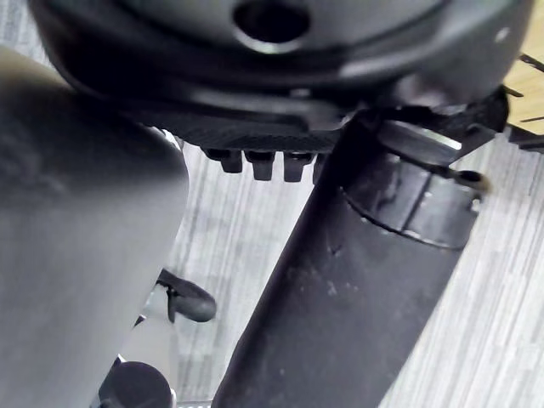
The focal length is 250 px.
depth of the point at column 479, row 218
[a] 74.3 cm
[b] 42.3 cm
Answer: [a]
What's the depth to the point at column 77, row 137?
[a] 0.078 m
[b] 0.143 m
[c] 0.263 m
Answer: [a]
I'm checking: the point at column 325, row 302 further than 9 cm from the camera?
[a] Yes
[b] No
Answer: [b]
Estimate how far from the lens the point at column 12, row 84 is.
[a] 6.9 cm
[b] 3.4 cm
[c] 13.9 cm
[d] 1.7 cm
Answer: [a]
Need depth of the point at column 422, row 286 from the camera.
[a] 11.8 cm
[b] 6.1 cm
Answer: [b]
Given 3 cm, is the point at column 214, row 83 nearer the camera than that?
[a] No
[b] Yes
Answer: [a]
